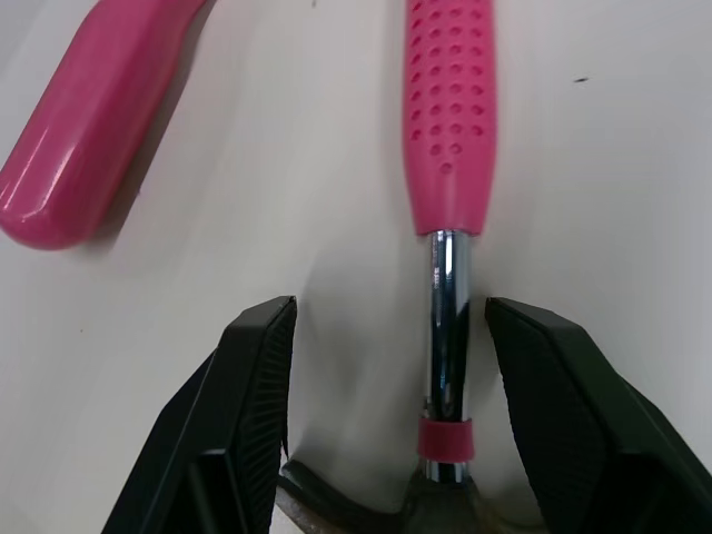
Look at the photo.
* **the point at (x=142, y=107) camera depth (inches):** 4
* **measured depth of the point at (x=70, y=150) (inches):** 4
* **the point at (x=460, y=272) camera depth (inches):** 4
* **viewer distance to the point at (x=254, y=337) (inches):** 3
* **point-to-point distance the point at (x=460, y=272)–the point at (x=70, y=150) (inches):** 4
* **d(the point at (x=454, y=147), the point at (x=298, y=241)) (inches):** 2
